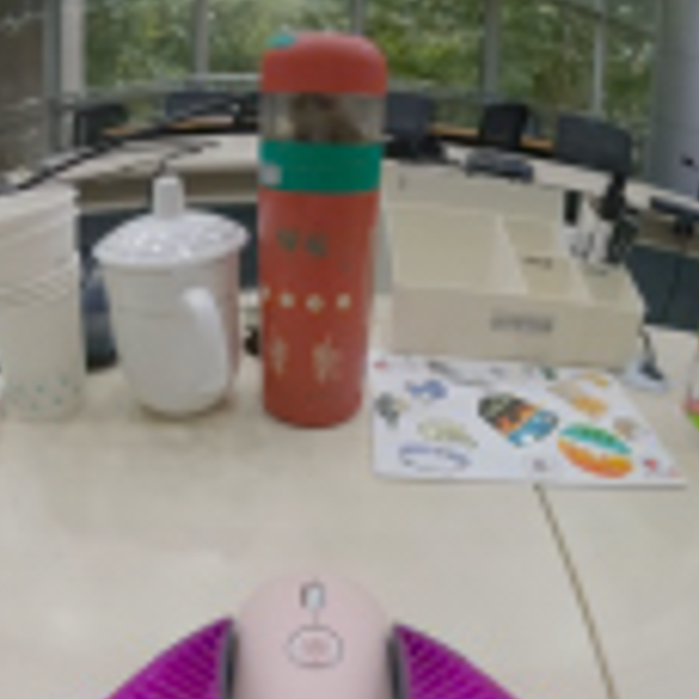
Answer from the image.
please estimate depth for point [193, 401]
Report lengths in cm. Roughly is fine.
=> That's 31 cm.
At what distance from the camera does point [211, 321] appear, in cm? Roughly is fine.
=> Maybe 26 cm.
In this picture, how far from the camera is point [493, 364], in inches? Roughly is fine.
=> 16 in or so.
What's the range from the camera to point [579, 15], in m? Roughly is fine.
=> Depth: 4.28 m.
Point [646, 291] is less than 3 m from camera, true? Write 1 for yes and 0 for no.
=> 1
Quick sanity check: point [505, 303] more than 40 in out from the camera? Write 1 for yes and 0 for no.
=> 0
